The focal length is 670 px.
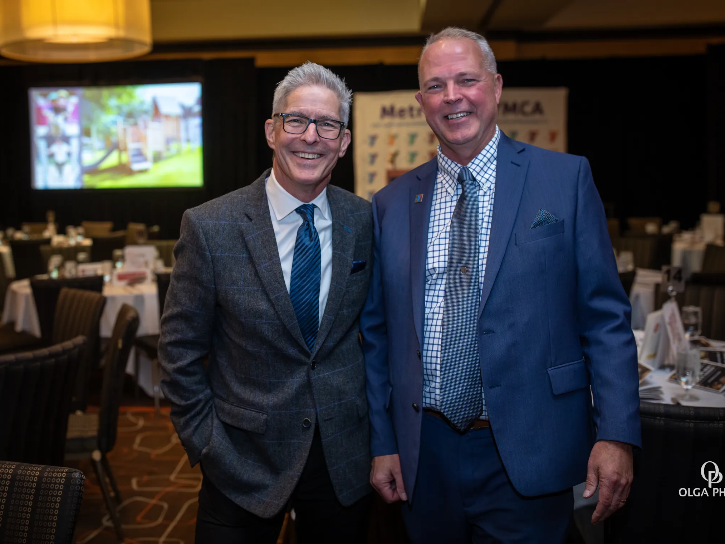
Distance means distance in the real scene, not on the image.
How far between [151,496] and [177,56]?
27.3ft

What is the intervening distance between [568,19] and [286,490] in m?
9.67

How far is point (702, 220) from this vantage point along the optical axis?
6.96 meters

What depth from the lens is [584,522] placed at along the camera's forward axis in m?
2.04

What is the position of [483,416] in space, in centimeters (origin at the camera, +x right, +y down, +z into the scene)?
(28, 33, 155)

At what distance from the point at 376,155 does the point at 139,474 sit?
6.82 meters

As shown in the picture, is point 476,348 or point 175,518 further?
point 175,518

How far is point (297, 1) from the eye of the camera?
32.1 ft

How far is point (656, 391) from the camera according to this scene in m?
2.31

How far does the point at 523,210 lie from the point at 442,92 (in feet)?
1.10

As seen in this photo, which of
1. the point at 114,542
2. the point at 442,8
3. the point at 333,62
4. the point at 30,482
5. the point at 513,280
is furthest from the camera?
the point at 333,62

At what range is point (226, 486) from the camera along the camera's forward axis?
5.01 ft

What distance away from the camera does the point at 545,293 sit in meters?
1.48

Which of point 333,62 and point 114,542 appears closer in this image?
point 114,542

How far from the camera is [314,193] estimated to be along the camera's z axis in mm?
1604

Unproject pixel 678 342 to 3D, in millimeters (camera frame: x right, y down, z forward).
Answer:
(1164, 259, 2484)

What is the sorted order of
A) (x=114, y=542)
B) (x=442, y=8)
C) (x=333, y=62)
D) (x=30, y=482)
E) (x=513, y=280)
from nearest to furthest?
1. (x=30, y=482)
2. (x=513, y=280)
3. (x=114, y=542)
4. (x=442, y=8)
5. (x=333, y=62)

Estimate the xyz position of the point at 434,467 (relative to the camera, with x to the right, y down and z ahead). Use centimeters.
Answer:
(17, 46, 159)

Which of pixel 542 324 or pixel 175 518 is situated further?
pixel 175 518

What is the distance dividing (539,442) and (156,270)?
14.1ft

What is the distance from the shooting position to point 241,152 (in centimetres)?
996

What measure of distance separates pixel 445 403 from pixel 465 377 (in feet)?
0.25

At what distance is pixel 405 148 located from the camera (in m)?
9.58
